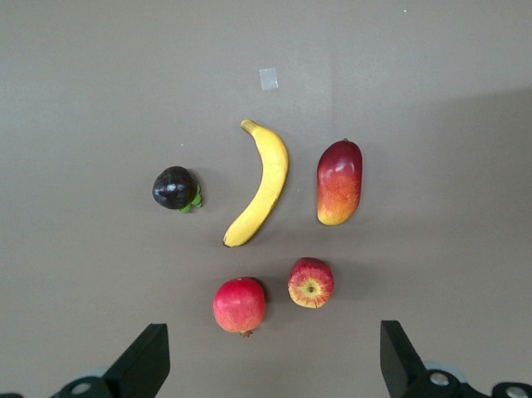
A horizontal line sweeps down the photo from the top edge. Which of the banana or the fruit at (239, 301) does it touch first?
the banana
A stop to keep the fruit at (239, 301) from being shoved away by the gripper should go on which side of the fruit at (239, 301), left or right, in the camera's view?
left
